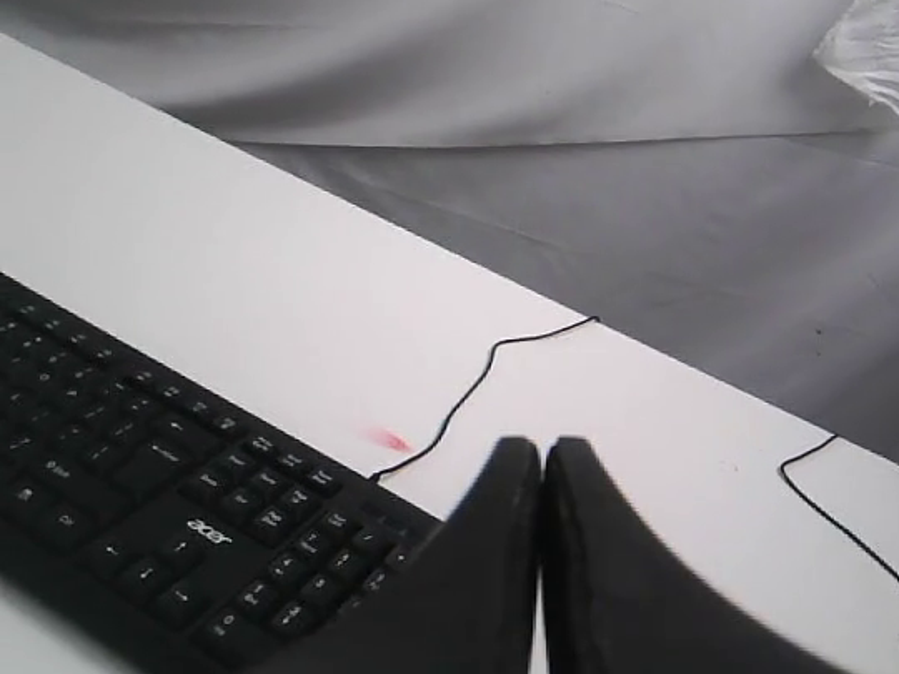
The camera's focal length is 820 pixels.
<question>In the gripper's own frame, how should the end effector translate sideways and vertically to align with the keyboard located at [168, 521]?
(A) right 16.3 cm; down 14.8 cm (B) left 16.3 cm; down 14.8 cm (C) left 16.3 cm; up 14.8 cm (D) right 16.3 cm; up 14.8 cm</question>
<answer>B</answer>
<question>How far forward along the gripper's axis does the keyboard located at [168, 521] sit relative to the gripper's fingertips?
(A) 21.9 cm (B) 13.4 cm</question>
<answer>A</answer>
